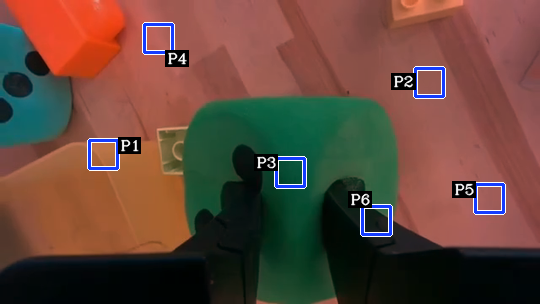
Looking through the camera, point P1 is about 15.1 cm away.
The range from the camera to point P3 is 8.8 cm.
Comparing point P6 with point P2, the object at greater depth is point P2.
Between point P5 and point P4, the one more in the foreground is point P5.
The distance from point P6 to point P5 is 13.5 cm.
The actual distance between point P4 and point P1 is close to 9.1 cm.
